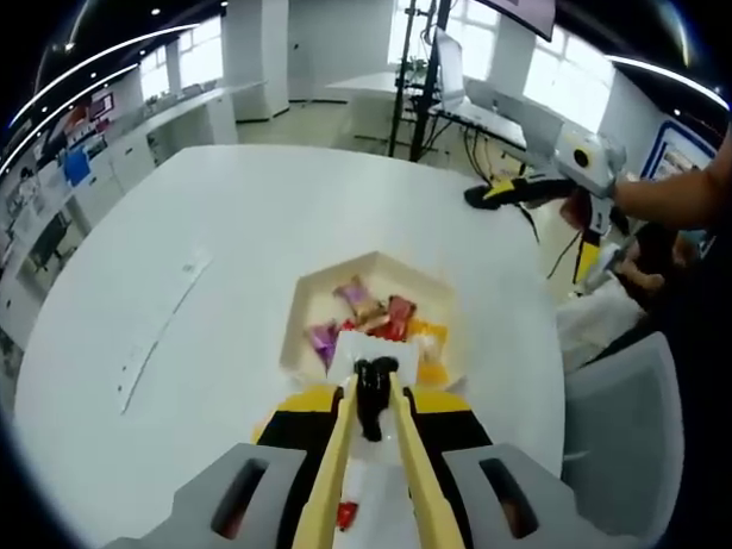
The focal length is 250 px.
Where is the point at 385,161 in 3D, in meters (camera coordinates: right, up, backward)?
(0.047, 0.289, -0.598)

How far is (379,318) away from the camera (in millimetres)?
276

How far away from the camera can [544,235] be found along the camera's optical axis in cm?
173.0

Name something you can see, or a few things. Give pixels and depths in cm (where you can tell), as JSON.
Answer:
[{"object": "white table", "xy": [220, 225], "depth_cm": 41.4}, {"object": "hexagonal tray", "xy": [295, 316], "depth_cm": 27.9}, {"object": "white strip", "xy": [156, 334]}]

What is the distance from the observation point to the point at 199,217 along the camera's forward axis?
1.414ft

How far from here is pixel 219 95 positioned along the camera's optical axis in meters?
1.853

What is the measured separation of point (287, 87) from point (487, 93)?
350.3cm

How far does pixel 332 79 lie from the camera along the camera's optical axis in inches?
134.38

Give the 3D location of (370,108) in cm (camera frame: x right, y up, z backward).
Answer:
(3.4, 153.2, -197.1)

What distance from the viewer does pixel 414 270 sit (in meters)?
0.324

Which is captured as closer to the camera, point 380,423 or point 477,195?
point 380,423

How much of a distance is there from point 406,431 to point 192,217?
553mm

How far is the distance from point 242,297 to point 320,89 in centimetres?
472.3

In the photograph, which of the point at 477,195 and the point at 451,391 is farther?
the point at 477,195

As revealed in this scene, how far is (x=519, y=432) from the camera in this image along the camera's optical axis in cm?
21.3

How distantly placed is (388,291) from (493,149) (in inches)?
132.15

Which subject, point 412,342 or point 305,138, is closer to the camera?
point 412,342

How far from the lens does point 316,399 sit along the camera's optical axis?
0.292 ft
